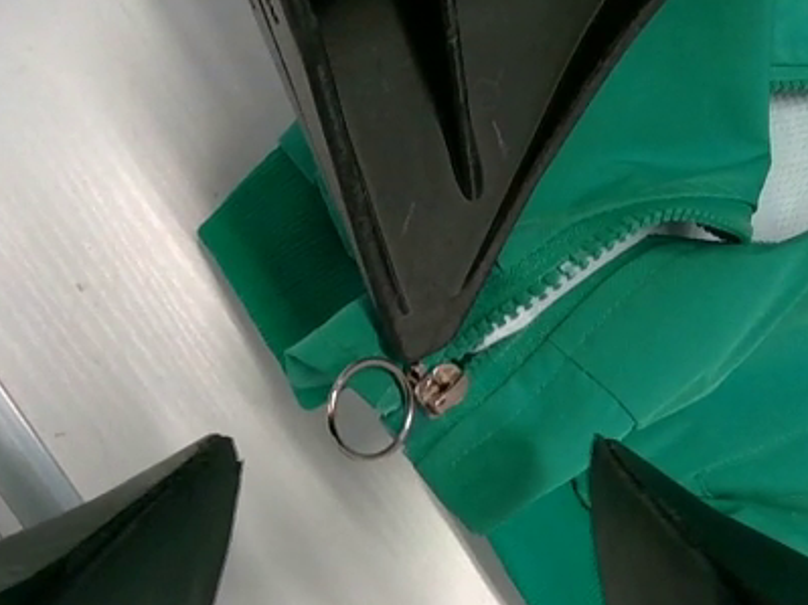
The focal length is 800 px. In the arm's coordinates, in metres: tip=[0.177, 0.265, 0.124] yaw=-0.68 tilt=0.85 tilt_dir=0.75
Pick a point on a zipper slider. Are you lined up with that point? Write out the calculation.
Zipper slider: at (440, 387)
Spot straight below the gripper: (399, 440)
Offset right in the image ≈ 0.008 m
Offset up in the image ≈ 0.011 m
Image right, in the arm's axes = (cos(yaw), sin(yaw)) = (cos(-0.68), sin(-0.68)) = (0.778, -0.629)
Image up, in the arm's axes = (-sin(yaw), cos(yaw)) = (0.629, 0.778)
Move = offset right × image right + offset up × image up = 0.008 × (0.778, -0.629) + 0.011 × (0.629, 0.778) = (0.013, 0.004) m
Goal = tip + move = (0.177, 0.265) + (0.013, 0.004) = (0.190, 0.269) m
Length of the move = √(0.013² + 0.004²) = 0.014 m
Lined up (within 0.02 m)? 0.014 < 0.02, so yes
